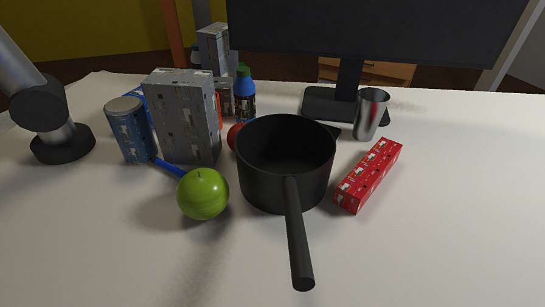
<question>Estimate how far the monitor at (372, 38) lies from the pot at (286, 155) in the physical scene. (Unit: metres) Leave out the unit.</question>
<answer>0.329</answer>
<question>camera to the box at (217, 50) distance pls
(Unit: metres) Leave out the unit.</question>
<answer>0.679</answer>
<question>Distance of the monitor at (372, 38) from the lens? (Unit: metres) Leave out the unit.</question>
<answer>0.620</answer>
<question>Between the spot at pixel (159, 250) and the box at (217, 50), what's the distance? (Unit: metres) Leave out the unit.</question>
<answer>0.480</answer>
<question>What's the distance to the spot at pixel (367, 181) from the camera position? (Unit: metres) Leave out the unit.</question>
<answer>0.470</answer>
